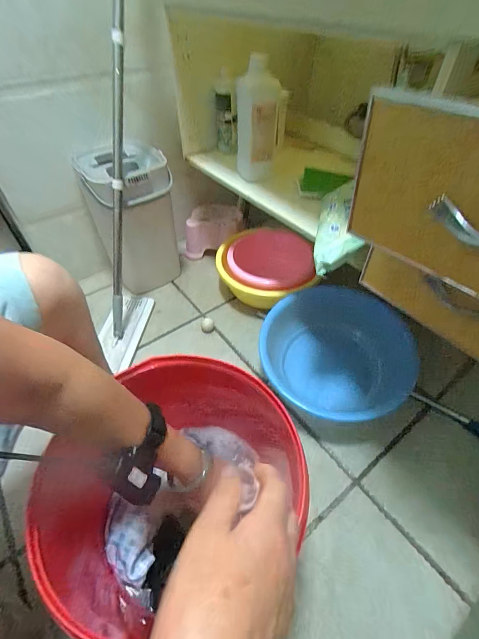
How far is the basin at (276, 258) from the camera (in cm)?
104.3
